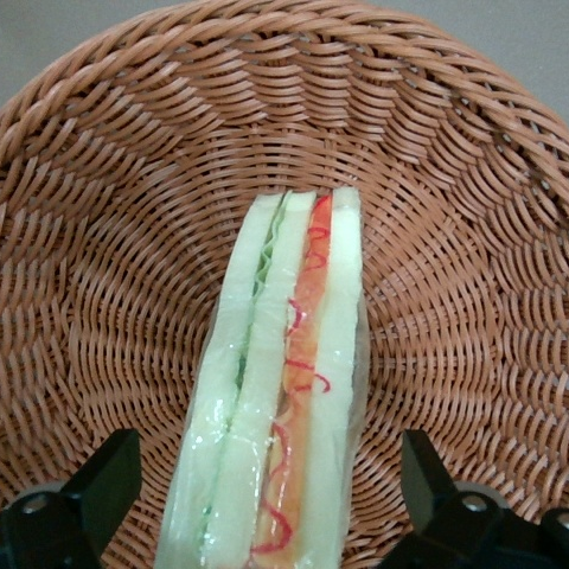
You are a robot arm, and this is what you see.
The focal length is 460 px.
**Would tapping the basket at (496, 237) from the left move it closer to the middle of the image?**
no

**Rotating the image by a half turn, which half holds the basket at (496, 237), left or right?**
left

